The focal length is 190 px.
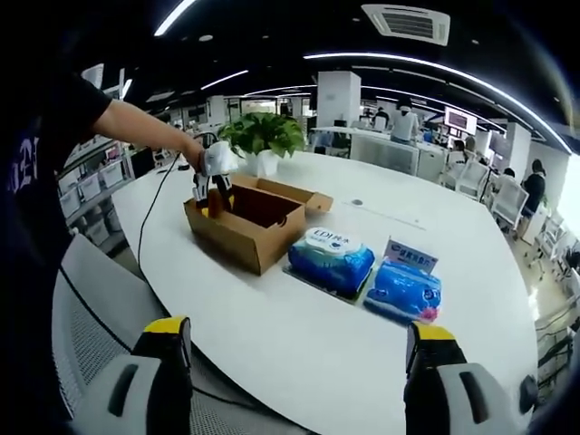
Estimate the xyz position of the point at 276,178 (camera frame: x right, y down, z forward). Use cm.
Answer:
(-9.6, -23.9, 80.9)

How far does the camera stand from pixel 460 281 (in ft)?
1.054

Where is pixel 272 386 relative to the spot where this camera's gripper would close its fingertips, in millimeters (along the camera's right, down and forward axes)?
(-47, 150, 67)

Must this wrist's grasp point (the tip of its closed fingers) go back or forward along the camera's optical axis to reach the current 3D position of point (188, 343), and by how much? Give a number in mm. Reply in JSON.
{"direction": "back", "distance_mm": 47}

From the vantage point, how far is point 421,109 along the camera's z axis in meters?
4.312

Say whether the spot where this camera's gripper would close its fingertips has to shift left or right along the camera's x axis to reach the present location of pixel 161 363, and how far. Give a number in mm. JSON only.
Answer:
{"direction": "left", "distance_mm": 70}

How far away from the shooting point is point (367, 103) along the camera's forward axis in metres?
5.167

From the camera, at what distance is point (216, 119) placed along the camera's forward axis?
527.1cm

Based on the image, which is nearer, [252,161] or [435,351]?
[435,351]

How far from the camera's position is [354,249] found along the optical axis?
321mm

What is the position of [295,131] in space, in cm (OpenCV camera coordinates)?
(-1.3, -43.2, 73.0)

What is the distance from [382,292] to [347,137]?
476.4 centimetres

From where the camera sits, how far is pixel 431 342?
6.8 centimetres

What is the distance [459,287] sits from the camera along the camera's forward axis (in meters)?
0.308

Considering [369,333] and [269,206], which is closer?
[369,333]

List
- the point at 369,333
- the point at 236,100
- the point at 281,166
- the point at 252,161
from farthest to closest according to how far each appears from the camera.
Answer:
the point at 236,100 > the point at 281,166 > the point at 252,161 > the point at 369,333

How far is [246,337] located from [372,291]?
21.4cm

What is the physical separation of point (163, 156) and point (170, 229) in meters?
5.339

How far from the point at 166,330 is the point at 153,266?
41.2 centimetres

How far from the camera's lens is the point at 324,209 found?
521 millimetres

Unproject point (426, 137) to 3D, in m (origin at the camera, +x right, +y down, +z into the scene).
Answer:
(3.536, -2.679, 3.946)

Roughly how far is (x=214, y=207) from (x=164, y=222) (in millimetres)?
206

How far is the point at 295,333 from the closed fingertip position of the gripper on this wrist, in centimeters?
17.2

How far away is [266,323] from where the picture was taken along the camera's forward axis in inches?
11.01

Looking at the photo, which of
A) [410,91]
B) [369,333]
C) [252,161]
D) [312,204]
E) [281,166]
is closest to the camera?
[369,333]

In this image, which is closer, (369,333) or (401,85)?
(369,333)

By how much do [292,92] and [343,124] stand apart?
210.7 cm
